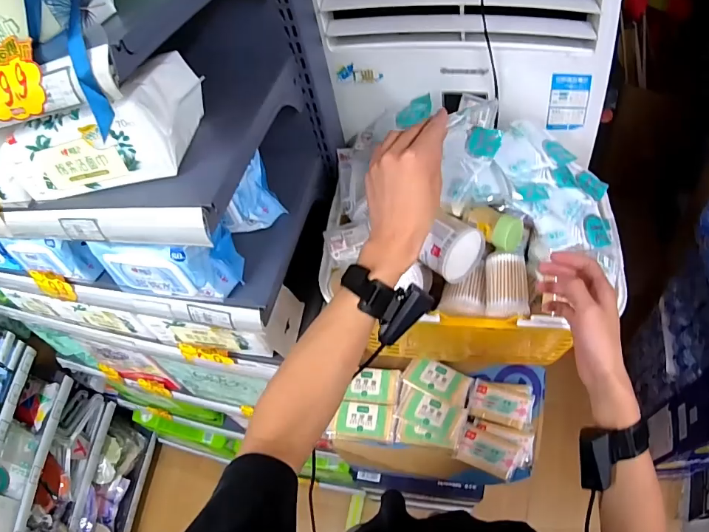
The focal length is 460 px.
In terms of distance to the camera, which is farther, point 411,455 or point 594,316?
point 411,455

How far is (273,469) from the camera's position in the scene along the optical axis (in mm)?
384

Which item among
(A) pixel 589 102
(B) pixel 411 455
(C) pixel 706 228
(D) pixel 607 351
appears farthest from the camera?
(C) pixel 706 228

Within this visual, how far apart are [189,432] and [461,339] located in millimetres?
986

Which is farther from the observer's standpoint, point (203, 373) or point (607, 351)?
point (203, 373)

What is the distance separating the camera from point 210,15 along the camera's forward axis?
1.497ft

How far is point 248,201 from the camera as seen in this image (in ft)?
1.868

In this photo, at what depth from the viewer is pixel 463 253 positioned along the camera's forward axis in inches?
22.68

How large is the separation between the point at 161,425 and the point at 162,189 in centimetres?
131.7

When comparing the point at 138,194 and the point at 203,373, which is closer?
the point at 138,194

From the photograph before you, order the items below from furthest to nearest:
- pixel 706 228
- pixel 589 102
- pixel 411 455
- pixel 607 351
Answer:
pixel 706 228, pixel 411 455, pixel 589 102, pixel 607 351

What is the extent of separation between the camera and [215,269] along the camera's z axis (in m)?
0.524

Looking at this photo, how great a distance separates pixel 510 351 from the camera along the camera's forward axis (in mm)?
781

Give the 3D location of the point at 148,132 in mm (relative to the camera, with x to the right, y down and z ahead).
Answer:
(-186, -122, 372)

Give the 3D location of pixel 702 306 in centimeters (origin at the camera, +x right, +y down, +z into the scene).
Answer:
(101.6, 11.3, 104.5)

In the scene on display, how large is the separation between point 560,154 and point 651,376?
126.1 centimetres

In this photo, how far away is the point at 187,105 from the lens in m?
0.429

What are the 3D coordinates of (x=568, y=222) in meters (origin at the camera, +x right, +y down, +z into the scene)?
(0.285, -0.058, 0.562)

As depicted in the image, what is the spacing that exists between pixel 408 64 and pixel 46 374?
4.702 feet

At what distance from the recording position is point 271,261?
1.886ft

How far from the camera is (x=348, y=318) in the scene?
441 mm

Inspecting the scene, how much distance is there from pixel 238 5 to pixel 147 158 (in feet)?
0.734

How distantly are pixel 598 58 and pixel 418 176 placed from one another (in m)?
0.378
